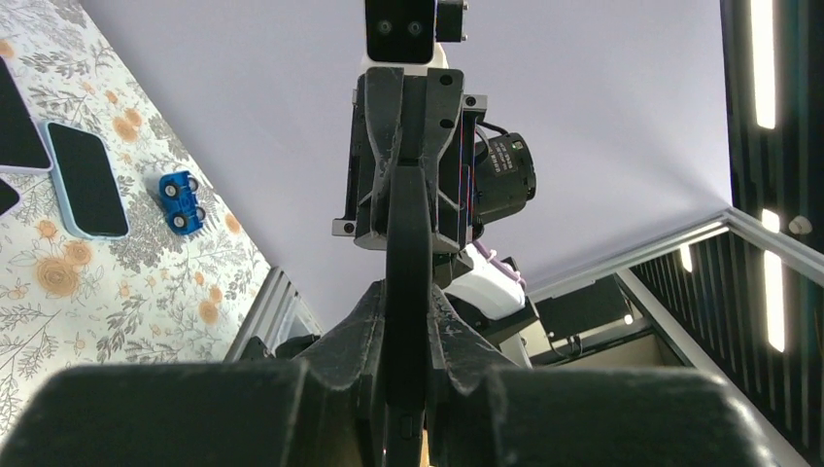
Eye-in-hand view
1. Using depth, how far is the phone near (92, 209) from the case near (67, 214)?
3.2 centimeters
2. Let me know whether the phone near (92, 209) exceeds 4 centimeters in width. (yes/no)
Yes
